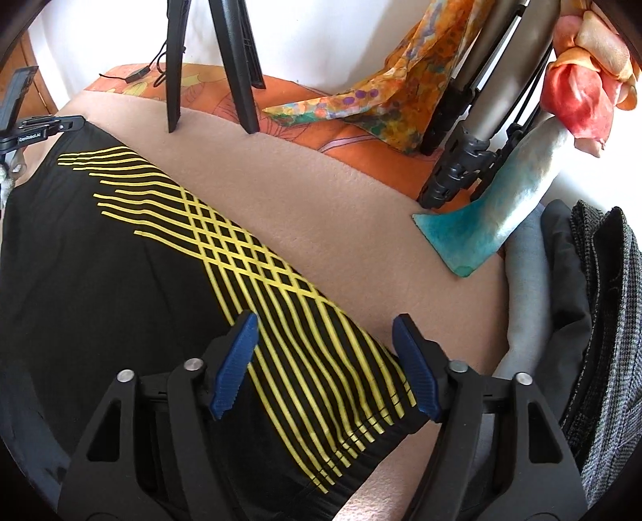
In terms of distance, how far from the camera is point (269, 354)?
11.2 centimetres

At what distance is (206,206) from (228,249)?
37 millimetres

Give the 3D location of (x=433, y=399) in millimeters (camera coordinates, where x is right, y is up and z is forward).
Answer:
(34, -45, 60)

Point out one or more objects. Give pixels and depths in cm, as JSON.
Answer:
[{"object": "blanket", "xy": [321, 208], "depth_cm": 17.1}]

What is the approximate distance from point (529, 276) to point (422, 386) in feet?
0.407

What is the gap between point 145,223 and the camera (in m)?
0.137

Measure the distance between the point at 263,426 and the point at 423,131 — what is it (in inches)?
9.31

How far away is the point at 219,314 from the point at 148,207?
99 mm

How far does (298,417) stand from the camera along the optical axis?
0.332ft

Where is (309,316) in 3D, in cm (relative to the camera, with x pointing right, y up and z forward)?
(-0.6, -3.2, 12.2)

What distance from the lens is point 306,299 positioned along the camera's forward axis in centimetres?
12.6

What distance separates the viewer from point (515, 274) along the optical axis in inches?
5.38

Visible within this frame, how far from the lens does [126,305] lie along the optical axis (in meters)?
0.112

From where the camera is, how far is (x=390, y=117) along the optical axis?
18.5 centimetres

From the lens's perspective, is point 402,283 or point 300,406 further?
point 402,283

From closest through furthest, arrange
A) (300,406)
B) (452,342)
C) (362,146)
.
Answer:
(300,406) → (452,342) → (362,146)

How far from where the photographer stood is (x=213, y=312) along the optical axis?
0.391 ft

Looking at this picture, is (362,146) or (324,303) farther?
(362,146)
